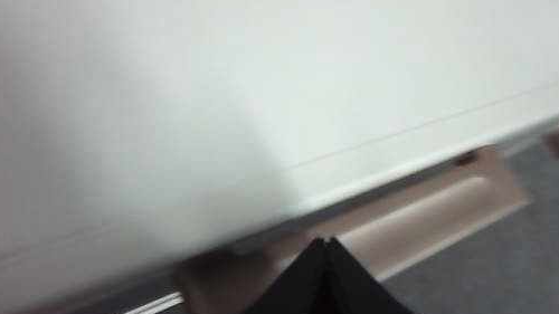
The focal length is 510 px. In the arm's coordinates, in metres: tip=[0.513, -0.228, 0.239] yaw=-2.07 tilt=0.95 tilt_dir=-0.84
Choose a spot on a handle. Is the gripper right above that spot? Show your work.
Handle: pixel (406, 225)
Where the gripper would land: (309, 286)
Offset right in the image: about 0.040 m
Offset up in the image: about 0.027 m
Image right, in the arm's axes = (cos(yaw), sin(yaw)) = (cos(-2.07), sin(-2.07)) = (-0.479, -0.878)
Image up, in the arm's axes = (-sin(yaw), cos(yaw)) = (0.878, -0.479)
Move = offset right * image right + offset up * image up = 0.040 * (-0.479, -0.878) + 0.027 * (0.878, -0.479) = (0.005, -0.048) m
New position = tip + move = (0.513, -0.228) + (0.005, -0.048) = (0.518, -0.276) m
Length of the move = sqrt(0.005^2 + (-0.048)^2) = 0.048 m
Lined up (within 0.02 m)? 0.048 >= 0.02, so no
